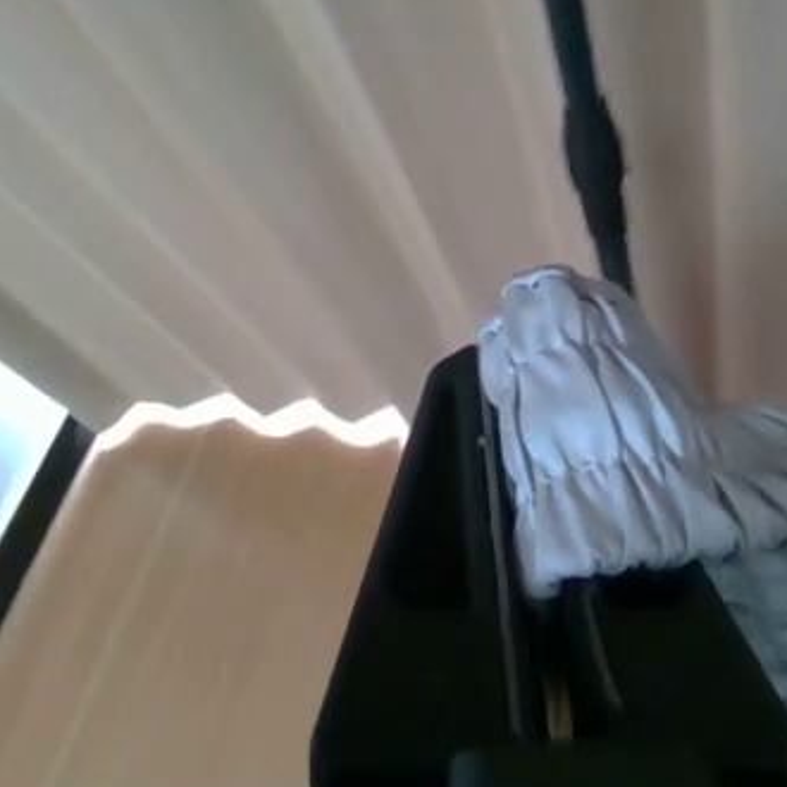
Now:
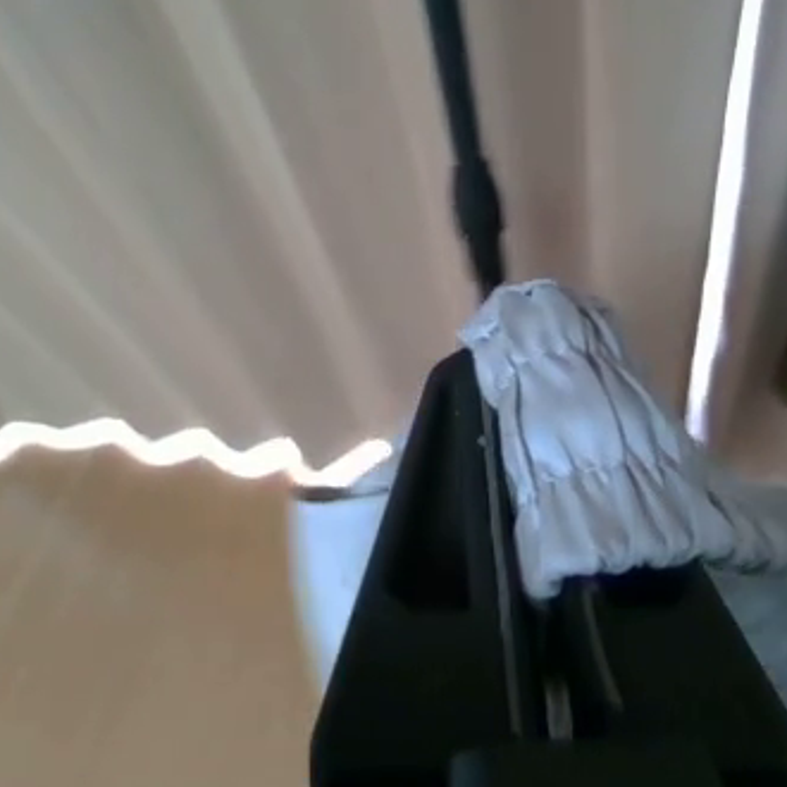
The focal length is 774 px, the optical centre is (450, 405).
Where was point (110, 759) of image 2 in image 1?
[242, 726]
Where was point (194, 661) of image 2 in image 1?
[316, 632]
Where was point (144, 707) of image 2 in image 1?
[271, 676]
